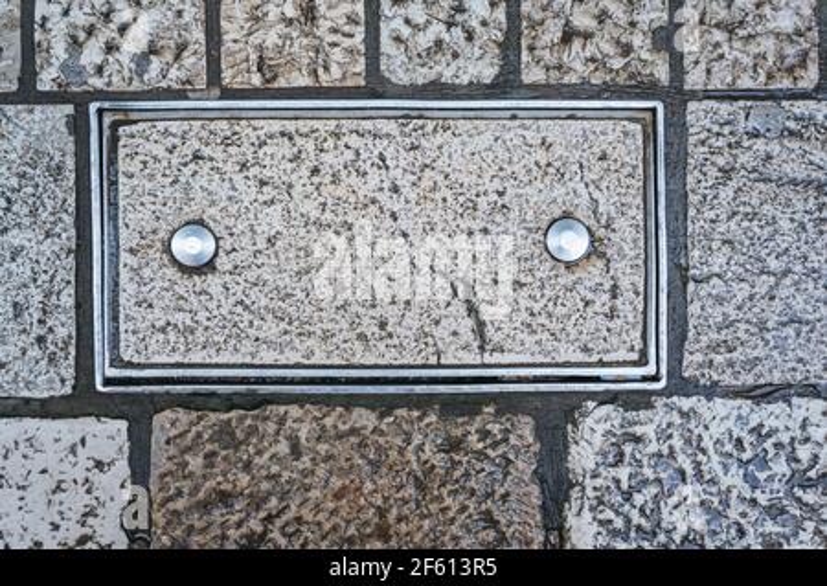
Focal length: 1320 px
Estimate how far from the lens pixel 449,155 is. Round it. Answer: 1.16 metres
how far away is the metal frame from the camera in this shot
Round it. Answer: 1.16 metres
From where this photo was taken, how far away is the grey stone block at 379,241? Round it. Answer: 1.16 metres
Estimate the distance from the camera to pixel 642,157. Round it. Answer: 1.16 metres
Guess how far pixel 149,340 is from the lens. Round it. Answer: 1.16 metres
